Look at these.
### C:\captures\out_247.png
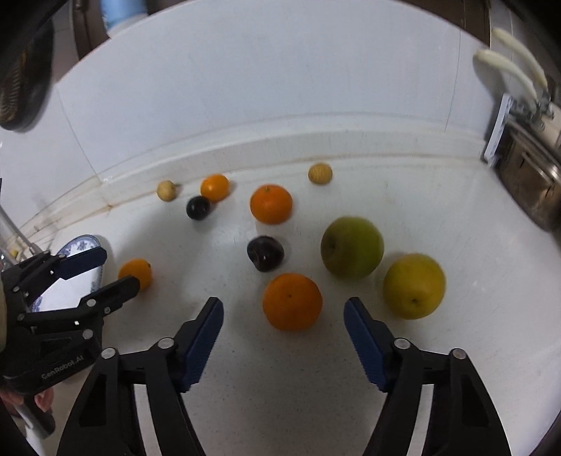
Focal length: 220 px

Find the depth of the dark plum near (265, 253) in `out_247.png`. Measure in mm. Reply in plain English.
Its depth is about 167mm.
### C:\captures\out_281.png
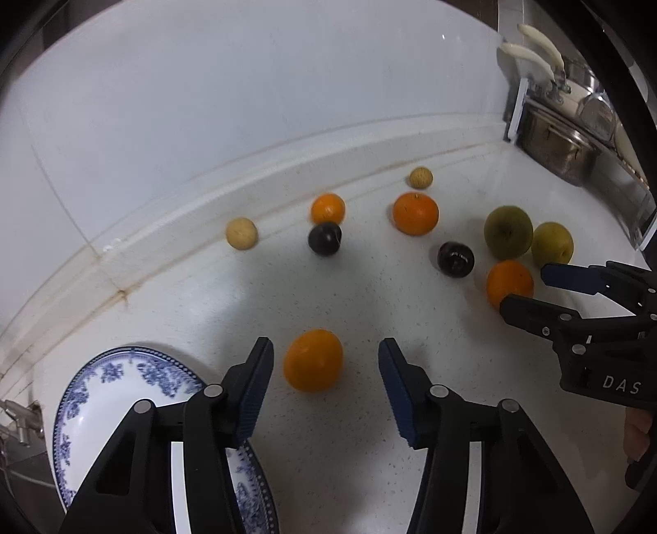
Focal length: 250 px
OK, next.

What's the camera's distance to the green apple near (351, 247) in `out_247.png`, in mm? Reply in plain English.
Close to 141mm.
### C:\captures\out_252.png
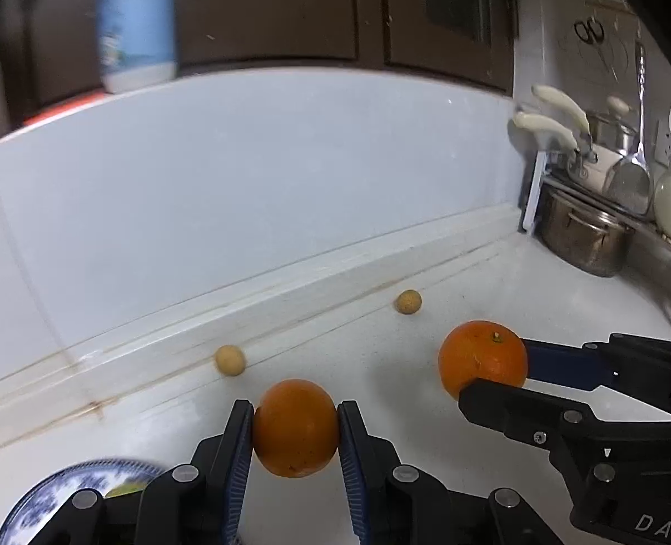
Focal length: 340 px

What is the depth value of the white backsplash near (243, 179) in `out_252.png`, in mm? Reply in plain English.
Its depth is about 266mm.
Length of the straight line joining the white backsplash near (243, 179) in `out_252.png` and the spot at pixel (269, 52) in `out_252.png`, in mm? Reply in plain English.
Estimated: 149mm.
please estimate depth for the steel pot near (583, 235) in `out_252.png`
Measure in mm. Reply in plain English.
The camera is 468mm from the steel pot near (583, 235) in `out_252.png`.
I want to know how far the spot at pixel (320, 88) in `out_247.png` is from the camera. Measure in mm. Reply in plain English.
Maybe 212mm.
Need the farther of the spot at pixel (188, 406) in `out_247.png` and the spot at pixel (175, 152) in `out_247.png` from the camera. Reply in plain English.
Probably the spot at pixel (175, 152) in `out_247.png`.
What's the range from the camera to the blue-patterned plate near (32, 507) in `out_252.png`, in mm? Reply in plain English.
Its depth is about 132mm.
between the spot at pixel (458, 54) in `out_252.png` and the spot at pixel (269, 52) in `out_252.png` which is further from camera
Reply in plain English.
I think the spot at pixel (458, 54) in `out_252.png`.
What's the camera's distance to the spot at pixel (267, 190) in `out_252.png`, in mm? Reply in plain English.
That's 283mm.
